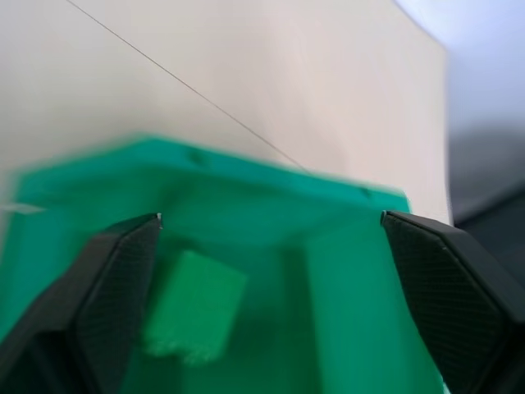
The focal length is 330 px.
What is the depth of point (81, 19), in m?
0.21
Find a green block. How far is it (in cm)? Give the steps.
Pixel: (193, 315)
Endpoints: (177, 355), (210, 259)
Size in the image = √((210 - 177)² + (355 - 259)²) = 102 px
True size ≈ 4.8 cm
Depth = focal length × true size / size in the image = 330 × 4.8 / 102 = 15.5 cm
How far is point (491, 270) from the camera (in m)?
0.06
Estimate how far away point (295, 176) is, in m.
0.14
